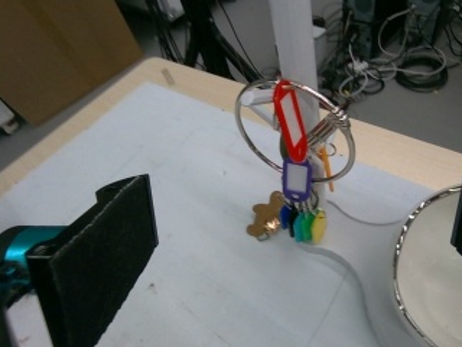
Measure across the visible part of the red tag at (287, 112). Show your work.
True size ~ 4.6 cm
Endpoints: (280, 82), (300, 162)
Apparent size = sqrt((300 - 280)**2 + (162 - 82)**2) = 82 px
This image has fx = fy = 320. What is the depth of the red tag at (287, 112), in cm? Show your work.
Depth = focal length * true size / apparent size = 320 * 4.6 / 82 = 18.0 cm
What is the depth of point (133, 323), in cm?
31.0
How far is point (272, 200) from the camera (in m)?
0.35
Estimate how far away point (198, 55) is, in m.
1.38
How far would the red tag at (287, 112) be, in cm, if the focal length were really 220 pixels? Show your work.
Depth = focal length * true size / apparent size = 220 * 4.6 / 82 = 12.3 cm
